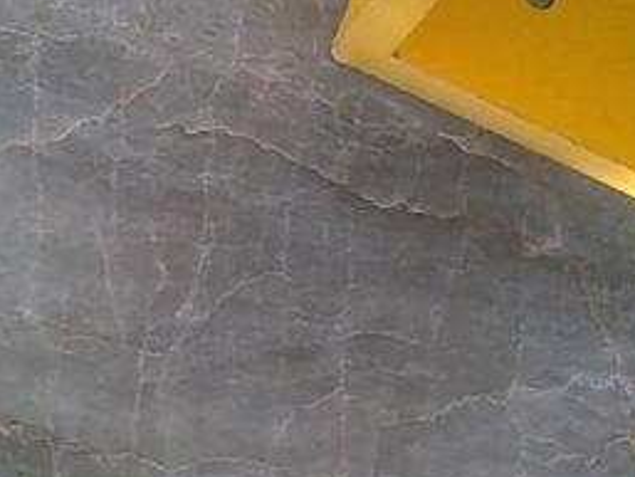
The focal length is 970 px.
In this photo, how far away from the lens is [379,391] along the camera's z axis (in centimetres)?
22.5

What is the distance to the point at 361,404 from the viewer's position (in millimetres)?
223

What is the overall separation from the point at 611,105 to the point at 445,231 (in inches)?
2.17

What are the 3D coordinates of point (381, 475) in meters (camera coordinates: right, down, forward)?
(0.014, 0.053, 0.221)

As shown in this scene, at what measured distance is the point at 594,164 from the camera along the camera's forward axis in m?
0.248

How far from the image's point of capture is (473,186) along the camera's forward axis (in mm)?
244

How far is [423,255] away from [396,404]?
0.119 ft

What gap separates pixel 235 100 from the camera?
231mm

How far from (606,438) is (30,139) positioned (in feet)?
0.503

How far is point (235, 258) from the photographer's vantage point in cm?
22.3

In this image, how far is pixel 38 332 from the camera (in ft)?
0.678

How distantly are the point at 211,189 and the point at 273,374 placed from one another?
4.5cm

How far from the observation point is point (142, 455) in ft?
0.679

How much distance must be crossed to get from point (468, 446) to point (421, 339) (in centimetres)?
2.7

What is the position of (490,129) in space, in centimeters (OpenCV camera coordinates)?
(4.4, -2.8, 24.8)

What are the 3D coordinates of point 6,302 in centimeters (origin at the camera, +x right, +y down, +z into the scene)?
(-6.6, 1.4, 20.6)

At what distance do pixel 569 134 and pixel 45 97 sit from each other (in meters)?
0.127

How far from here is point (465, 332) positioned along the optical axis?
0.235 meters
